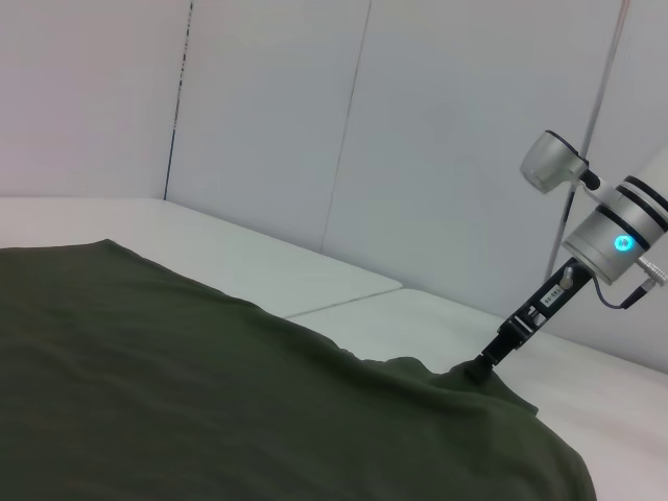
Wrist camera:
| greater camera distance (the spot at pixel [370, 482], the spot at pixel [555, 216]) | The spot at pixel [555, 216]. |
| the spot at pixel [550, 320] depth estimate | 90.6 cm. |
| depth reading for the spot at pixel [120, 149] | 118.0 cm. |
